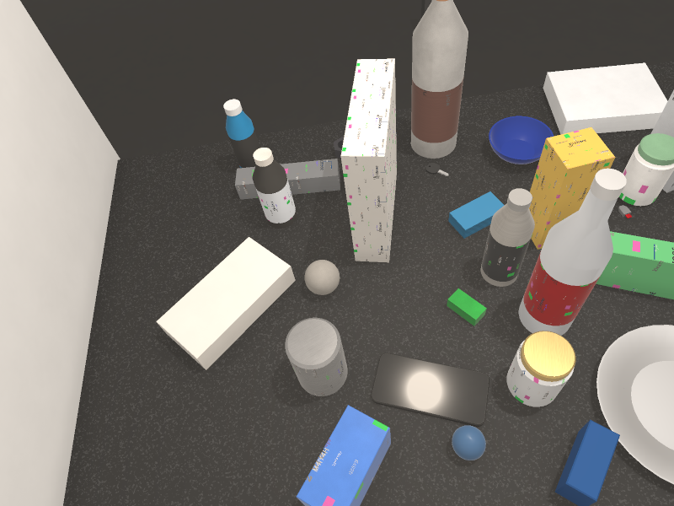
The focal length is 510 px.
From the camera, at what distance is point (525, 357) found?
63.0 cm

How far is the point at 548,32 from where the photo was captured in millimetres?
2304

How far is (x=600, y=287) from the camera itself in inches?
31.09

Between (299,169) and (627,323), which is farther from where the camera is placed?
(299,169)

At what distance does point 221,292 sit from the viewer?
2.642 feet

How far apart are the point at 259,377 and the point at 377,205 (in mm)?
310

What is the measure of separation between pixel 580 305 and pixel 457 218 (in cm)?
25.4

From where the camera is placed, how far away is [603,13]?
2.343m

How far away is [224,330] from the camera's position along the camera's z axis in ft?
2.513

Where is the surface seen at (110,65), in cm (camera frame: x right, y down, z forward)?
(-112.3, -93.0, 253.1)

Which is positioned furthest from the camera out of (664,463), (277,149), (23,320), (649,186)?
(277,149)

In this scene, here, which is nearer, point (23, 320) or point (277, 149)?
point (23, 320)

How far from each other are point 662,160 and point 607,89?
10.53 inches

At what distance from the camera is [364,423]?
0.635 meters

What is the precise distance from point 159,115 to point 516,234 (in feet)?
6.435

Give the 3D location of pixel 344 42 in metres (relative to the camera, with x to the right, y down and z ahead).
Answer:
(0.034, -1.001, 2.429)

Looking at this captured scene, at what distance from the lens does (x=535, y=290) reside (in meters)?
0.691

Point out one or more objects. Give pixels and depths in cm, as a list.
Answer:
- block (466, 307): 77.1 cm
- bottle (572, 259): 59.8 cm
- box (371, 158): 66.1 cm
